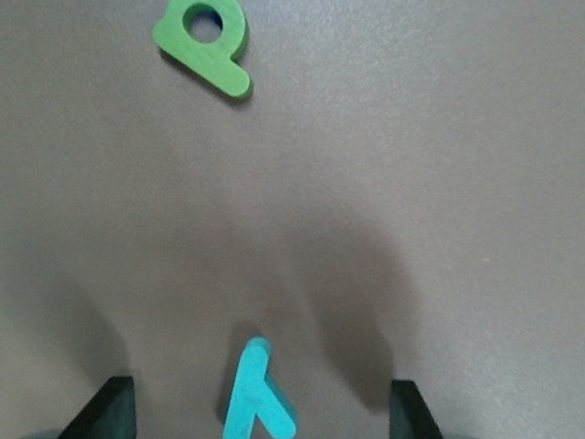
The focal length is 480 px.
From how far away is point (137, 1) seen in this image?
0.145 m

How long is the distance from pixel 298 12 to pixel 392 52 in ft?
0.102

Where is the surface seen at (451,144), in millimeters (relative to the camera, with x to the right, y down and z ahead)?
(49, -23, 147)

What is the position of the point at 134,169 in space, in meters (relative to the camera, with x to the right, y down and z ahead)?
(-0.050, -0.016, 0.150)

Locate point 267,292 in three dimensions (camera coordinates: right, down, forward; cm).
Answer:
(-0.8, 2.3, 15.3)

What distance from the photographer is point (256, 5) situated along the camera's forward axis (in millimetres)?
144

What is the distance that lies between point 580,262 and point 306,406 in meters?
0.100

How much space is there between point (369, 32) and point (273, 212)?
0.062 m

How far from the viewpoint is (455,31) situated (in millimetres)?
143

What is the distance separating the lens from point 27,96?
0.487 feet

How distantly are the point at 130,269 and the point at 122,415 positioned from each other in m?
0.044

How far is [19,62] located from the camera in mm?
148

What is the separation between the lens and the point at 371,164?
0.148m

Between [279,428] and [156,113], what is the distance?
0.106m

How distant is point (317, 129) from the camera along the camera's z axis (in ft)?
0.483

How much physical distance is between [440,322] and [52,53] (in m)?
0.149

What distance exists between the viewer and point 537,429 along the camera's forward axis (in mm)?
155

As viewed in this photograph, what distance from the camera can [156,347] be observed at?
15.6 cm
